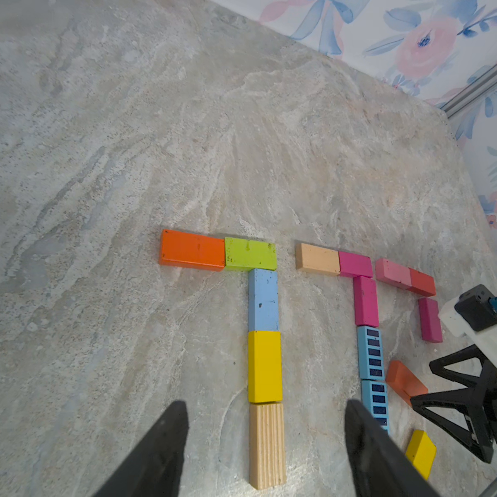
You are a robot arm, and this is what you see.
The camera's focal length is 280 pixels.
Checking alignment with the orange block at pixel (186, 249): does the arm go left or right?
left

How much more must the gripper move forward for its fingers to be level with the yellow block at pixel (263, 340)? I need it in metres. Just the number.
0.147

Is the pink block at pixel (365, 297) within a radius of 0.1 m around the gripper fingertips? True or false?
false

